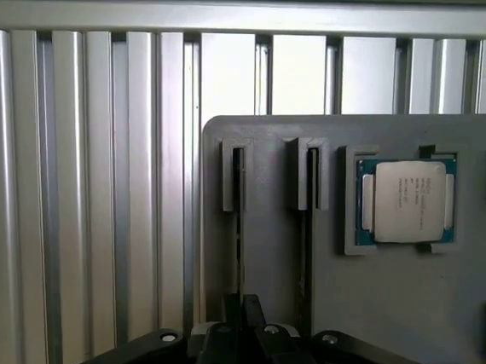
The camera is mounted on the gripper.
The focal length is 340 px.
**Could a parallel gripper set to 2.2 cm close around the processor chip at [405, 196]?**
No.

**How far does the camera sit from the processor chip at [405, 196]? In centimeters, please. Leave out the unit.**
17

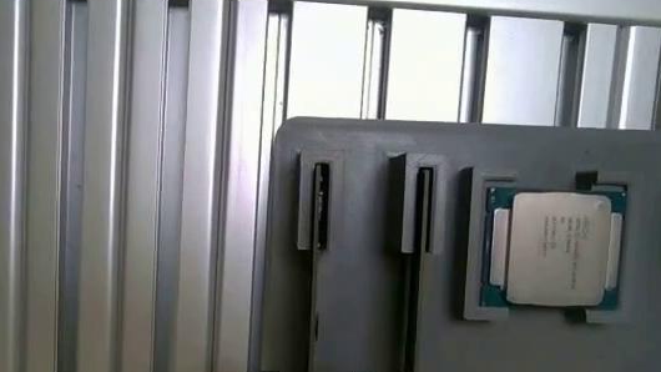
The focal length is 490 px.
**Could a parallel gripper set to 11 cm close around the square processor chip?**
Yes.

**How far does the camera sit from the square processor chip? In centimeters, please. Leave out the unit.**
18

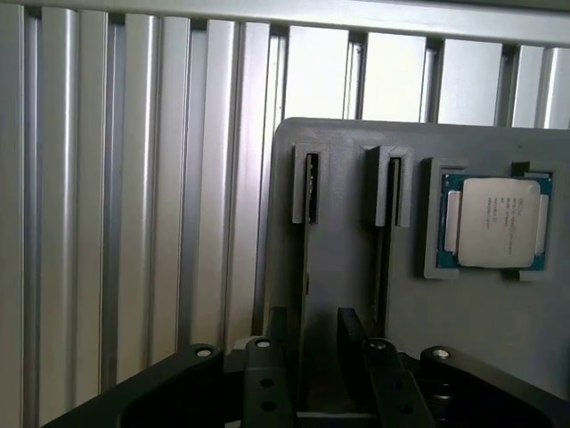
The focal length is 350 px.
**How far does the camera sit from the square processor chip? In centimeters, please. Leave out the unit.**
16

